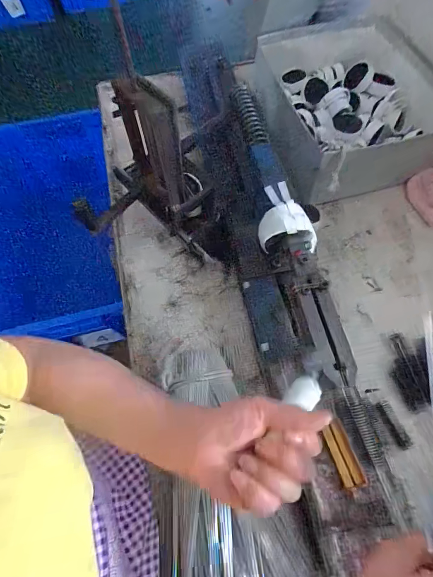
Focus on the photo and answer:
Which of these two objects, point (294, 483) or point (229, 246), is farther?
point (229, 246)

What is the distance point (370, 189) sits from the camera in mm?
595

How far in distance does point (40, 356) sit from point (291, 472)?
263mm

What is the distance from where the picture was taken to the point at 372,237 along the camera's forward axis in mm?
562

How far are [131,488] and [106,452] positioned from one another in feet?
0.164

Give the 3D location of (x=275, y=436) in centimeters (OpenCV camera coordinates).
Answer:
(4.8, 12.1, 27.1)

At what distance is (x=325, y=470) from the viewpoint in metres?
0.379

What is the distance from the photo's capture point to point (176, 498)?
14.81 inches

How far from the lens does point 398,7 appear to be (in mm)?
697

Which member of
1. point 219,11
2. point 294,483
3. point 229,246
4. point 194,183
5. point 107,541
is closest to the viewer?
point 294,483

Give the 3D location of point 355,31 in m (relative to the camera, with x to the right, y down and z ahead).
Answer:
(0.273, -0.504, 0.649)

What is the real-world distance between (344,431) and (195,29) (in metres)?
1.455

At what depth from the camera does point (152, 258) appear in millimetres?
547

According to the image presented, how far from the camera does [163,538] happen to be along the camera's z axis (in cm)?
36.3

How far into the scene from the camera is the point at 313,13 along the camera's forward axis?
99.6cm

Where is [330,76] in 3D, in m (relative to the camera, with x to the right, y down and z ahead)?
(0.230, -0.426, 0.665)

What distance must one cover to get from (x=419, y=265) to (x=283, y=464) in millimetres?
424

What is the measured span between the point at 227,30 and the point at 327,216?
0.935 meters

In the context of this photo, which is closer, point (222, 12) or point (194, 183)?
point (194, 183)

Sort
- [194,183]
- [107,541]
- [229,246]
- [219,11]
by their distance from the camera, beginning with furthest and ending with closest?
[219,11] > [229,246] > [194,183] > [107,541]

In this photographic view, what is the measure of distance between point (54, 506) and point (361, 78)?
0.767 metres

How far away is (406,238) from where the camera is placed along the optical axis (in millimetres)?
554

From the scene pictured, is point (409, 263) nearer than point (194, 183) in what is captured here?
No
